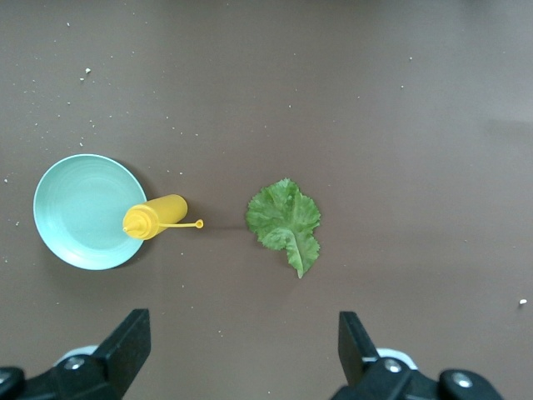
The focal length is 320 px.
(1) In the wrist camera image, what side-to-side and up-down translation aligns the tool tip with the yellow squeeze bottle near 154,217? (in cm)
Solution: Getting the TCP in line with the yellow squeeze bottle near 154,217 takes 13 cm left and 1 cm up.
(2) Check whether the green lettuce leaf near 285,219 lies right of the TCP.
Solution: yes
(3) How far away from the viewer does the yellow squeeze bottle near 154,217 sit? (in cm)
Solution: Along the camera's viewing axis, the yellow squeeze bottle near 154,217 is 42 cm out.
(4) gripper pushed 50 cm where it points... still short of the green lettuce leaf near 285,219?
Solution: no
